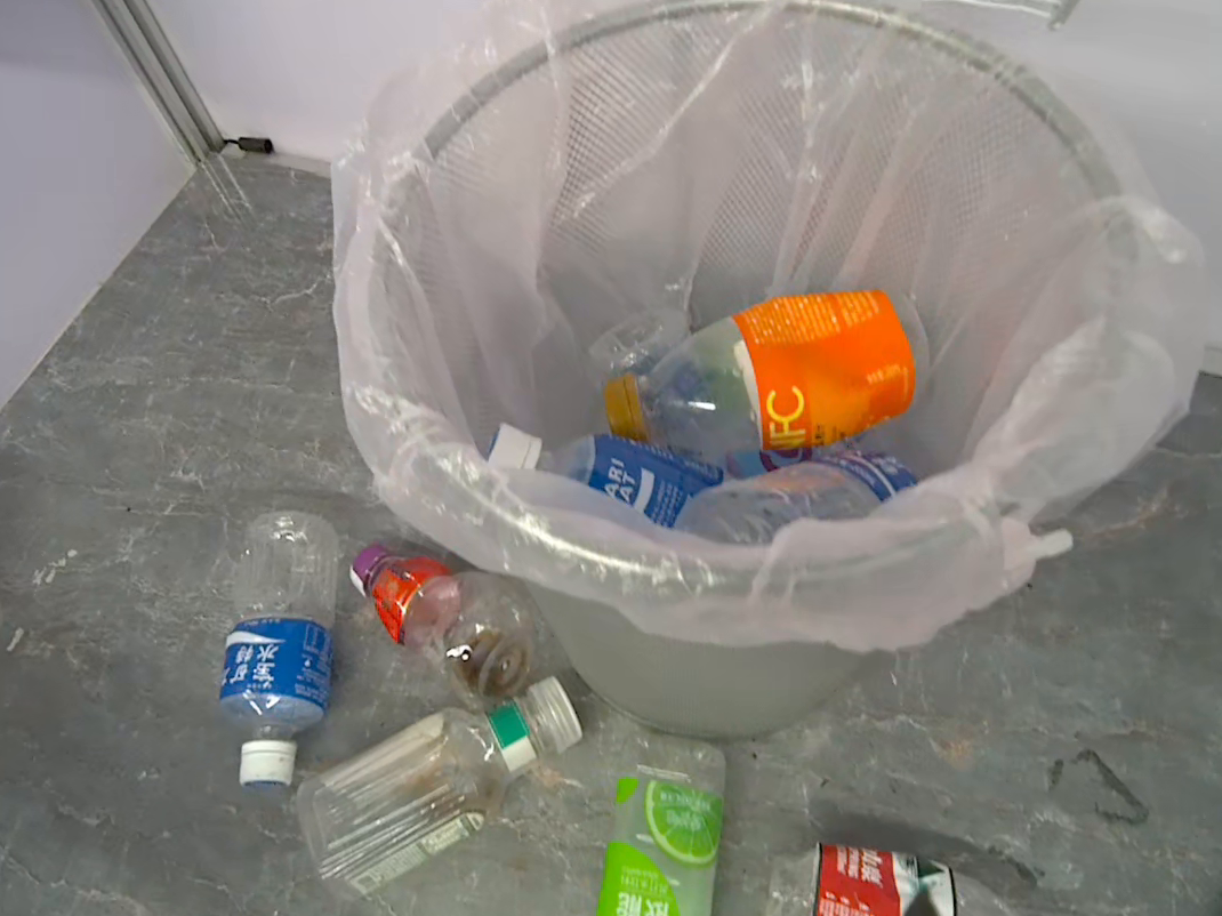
Starting from the middle of the photo, should the arm slide right or left to touch the blue-labelled bottle near [274, 685]?
Left
With columns numbered from the left edge, is the column shift that would bring the blue-labelled bottle near [274, 685] to the centre positive or negative?
Positive
